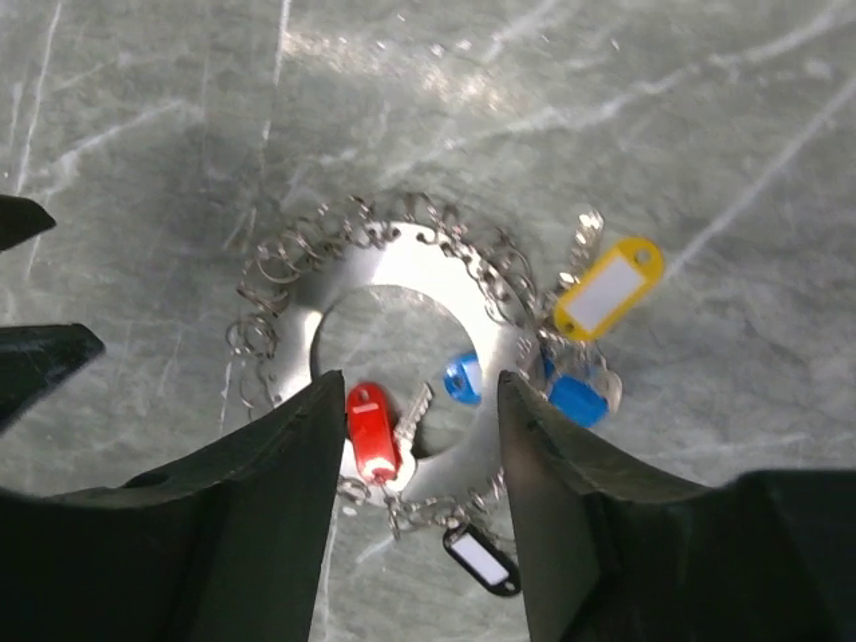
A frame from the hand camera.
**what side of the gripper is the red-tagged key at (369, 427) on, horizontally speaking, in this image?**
Left.

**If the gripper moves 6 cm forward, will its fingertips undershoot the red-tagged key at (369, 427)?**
No.

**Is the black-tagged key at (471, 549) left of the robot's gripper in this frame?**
No.

